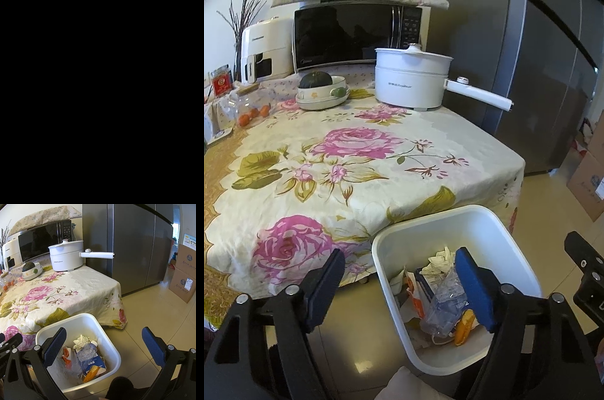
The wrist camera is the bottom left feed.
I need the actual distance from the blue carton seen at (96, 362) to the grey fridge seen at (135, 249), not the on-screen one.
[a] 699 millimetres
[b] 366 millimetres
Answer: a
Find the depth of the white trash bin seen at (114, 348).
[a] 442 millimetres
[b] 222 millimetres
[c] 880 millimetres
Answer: b
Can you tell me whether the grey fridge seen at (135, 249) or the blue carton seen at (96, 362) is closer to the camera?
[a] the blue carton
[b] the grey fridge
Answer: a
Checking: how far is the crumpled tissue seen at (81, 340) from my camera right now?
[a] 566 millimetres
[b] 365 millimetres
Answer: b
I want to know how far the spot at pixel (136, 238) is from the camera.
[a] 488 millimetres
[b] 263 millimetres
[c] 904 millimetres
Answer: a
